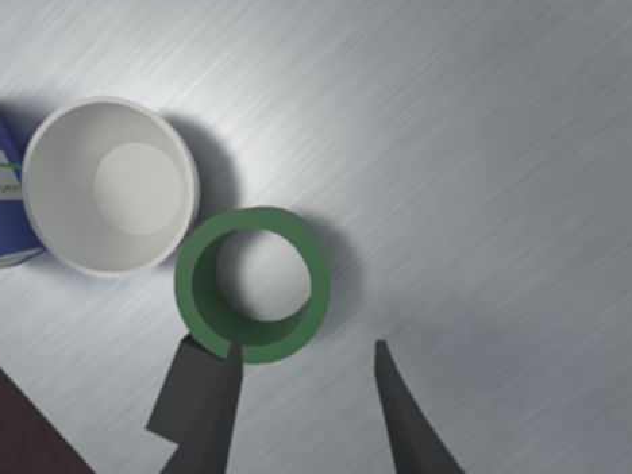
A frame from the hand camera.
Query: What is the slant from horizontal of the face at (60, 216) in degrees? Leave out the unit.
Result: 66
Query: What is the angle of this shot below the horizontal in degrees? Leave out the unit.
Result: 83
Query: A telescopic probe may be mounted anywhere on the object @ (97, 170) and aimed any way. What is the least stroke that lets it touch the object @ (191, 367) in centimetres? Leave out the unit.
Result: 5.8
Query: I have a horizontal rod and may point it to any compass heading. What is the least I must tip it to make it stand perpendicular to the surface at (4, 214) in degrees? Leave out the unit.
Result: 0
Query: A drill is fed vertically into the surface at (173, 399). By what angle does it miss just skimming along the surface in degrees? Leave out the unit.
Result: 90
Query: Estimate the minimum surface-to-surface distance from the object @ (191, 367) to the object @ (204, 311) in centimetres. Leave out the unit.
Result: 1.6
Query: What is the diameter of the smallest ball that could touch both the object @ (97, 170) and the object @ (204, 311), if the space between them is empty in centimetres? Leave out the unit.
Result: 0.4
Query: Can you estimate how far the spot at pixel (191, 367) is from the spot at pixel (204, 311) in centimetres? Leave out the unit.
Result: 5.5
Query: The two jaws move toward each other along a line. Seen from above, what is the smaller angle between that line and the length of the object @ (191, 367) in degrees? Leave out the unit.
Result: 66
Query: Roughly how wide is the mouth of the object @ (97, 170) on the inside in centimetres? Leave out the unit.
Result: 10.9
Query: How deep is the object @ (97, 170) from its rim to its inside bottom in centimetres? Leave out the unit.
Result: 3.8
